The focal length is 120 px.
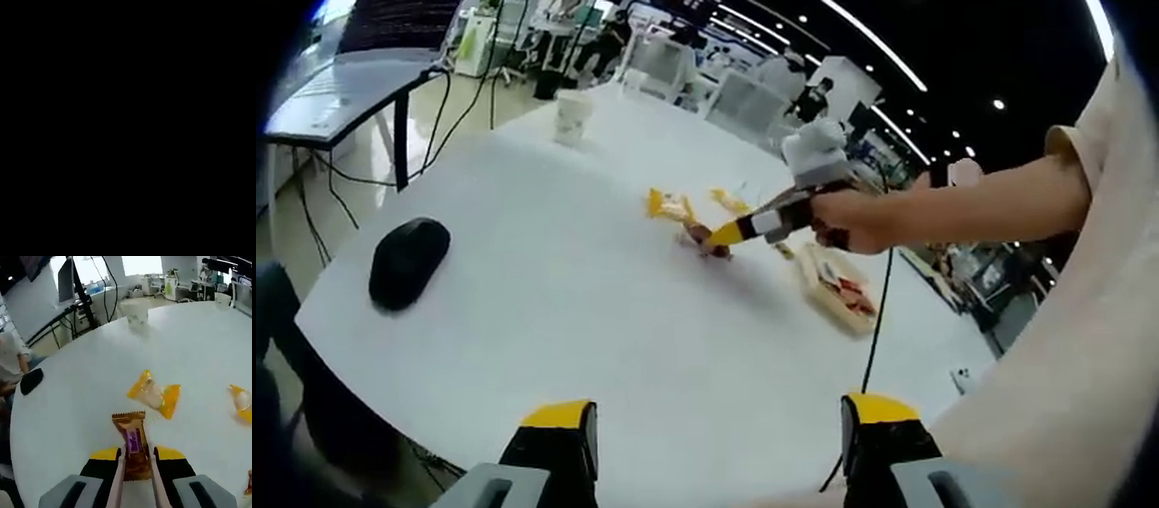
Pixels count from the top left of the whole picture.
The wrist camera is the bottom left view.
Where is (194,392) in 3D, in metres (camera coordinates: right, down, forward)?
(0.109, 0.016, 0.171)

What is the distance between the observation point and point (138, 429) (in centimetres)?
13.6

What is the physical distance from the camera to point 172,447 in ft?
0.427

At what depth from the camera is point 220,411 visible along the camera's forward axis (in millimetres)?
139

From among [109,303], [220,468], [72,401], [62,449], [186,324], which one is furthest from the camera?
[109,303]

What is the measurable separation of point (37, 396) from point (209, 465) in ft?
1.254

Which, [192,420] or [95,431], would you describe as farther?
[95,431]

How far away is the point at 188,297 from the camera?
257.7 cm

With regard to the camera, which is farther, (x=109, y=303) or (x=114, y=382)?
(x=109, y=303)

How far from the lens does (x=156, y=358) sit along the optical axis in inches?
9.30

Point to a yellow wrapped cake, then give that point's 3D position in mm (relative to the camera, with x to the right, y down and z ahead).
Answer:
(154, 393), at (39, 16, 165)

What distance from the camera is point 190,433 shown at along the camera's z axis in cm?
13.5

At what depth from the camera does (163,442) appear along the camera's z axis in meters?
0.138

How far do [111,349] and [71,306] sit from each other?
29.9 centimetres

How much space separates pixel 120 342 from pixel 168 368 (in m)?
0.150

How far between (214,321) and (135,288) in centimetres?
459.1

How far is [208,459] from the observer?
4.13 inches

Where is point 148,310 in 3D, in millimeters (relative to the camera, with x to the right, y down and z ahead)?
(85, -296, 431)
